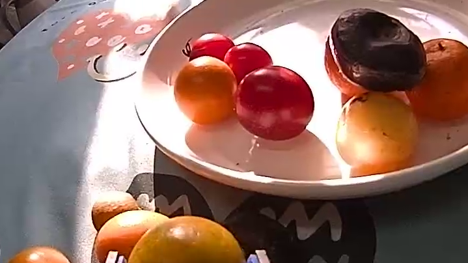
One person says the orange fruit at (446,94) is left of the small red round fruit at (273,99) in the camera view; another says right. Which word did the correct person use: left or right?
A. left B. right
B.
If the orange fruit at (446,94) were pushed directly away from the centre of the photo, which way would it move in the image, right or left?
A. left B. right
B.
